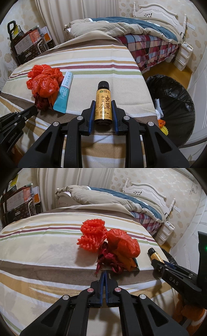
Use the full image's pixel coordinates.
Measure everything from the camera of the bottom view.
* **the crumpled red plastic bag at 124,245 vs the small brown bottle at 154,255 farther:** the small brown bottle
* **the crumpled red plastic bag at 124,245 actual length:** 6.3 centimetres
